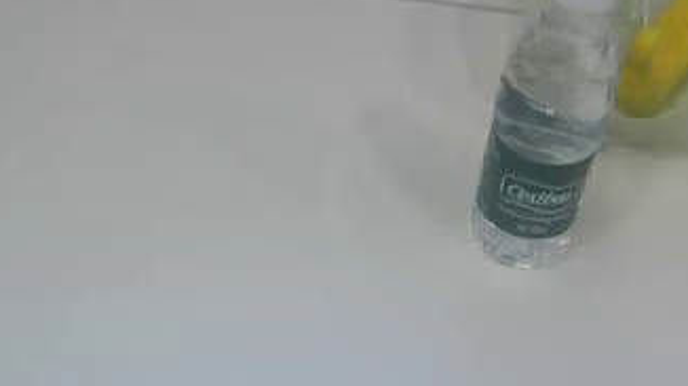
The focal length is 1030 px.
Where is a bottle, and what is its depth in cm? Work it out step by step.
Pixel: (560, 79)
Endpoints: (499, 94), (605, 116)
Span in the image = √((605 − 499)² + (116 − 94)²) = 108 px
True span ≈ 5.3 cm
Depth = focal length × true span ÷ span in the image = 1030 × 5.3 ÷ 108 = 50.5 cm
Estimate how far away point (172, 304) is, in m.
0.530
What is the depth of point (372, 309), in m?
0.546
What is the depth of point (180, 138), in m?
0.615
